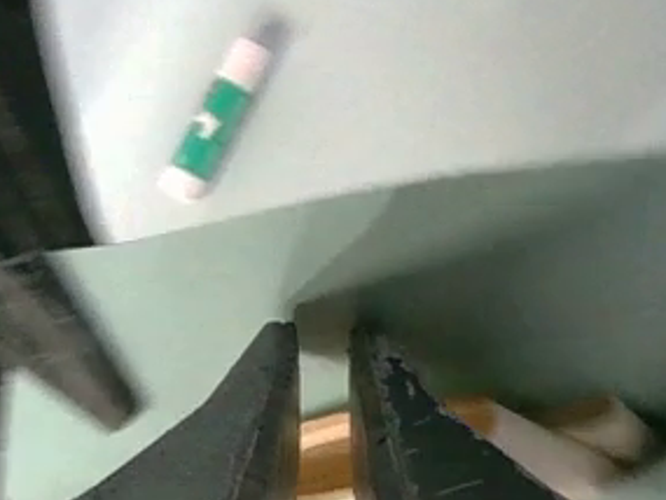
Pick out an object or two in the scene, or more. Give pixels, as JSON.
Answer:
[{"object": "letter", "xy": [543, 426]}, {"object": "envelope", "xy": [636, 272]}]

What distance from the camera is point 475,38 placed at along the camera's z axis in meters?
0.450

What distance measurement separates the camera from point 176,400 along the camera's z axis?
0.173m

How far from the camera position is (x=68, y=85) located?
1.761ft

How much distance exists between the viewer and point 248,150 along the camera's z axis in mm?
485

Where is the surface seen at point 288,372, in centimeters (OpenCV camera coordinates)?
(-0.5, 1.5, 12.3)

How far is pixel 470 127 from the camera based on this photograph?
0.443 metres

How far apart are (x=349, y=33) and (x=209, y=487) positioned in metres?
0.409

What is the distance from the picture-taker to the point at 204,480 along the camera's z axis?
3.45 inches

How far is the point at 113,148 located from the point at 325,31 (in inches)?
5.01

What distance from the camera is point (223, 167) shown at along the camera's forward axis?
488 mm

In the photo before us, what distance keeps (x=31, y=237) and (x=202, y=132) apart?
329mm

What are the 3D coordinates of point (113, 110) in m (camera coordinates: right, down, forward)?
(-0.115, -0.073, 0.522)

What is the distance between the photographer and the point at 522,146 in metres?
0.433
